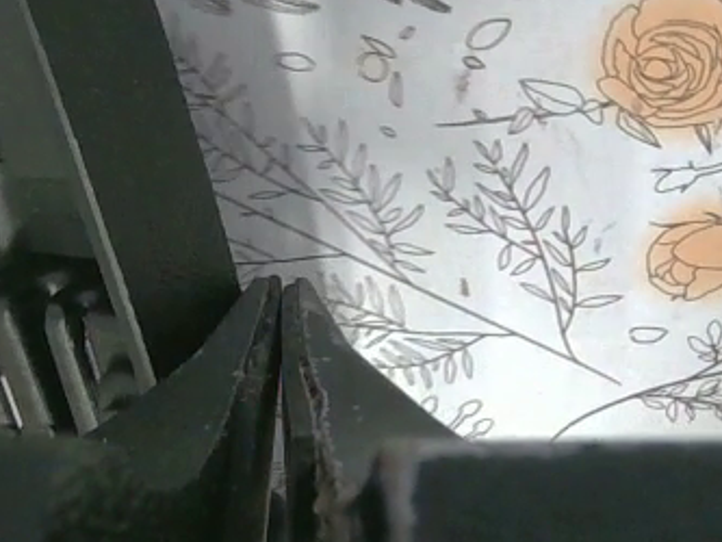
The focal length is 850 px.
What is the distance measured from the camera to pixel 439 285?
0.620ft

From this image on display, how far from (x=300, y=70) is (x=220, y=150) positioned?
2.7 centimetres

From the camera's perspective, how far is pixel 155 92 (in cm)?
12.9

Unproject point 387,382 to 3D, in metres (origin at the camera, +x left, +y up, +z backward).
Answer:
(-0.003, -0.012, -0.096)

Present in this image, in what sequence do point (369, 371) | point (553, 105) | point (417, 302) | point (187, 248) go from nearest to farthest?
1. point (369, 371)
2. point (187, 248)
3. point (553, 105)
4. point (417, 302)

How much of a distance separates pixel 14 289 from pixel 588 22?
116mm

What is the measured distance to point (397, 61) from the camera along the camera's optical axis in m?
0.168

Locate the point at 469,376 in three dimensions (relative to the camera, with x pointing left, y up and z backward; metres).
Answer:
(-0.024, -0.023, -0.198)

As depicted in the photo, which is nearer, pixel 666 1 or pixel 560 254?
pixel 666 1

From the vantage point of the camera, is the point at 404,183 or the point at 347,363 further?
the point at 404,183

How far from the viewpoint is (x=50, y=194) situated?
0.144 m

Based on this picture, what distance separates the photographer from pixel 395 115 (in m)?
0.173

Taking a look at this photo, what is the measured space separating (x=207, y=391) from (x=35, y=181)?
72 millimetres

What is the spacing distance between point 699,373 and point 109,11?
138 millimetres

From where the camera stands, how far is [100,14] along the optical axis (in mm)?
119

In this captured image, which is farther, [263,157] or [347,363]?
[263,157]

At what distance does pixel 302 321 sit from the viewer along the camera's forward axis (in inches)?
4.72

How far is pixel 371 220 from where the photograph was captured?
0.185 metres

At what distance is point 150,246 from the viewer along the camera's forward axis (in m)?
0.129

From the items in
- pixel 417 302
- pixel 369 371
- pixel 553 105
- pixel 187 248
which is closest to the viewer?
pixel 369 371

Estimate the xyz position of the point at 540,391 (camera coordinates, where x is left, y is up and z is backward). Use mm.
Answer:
(-39, -26, -196)
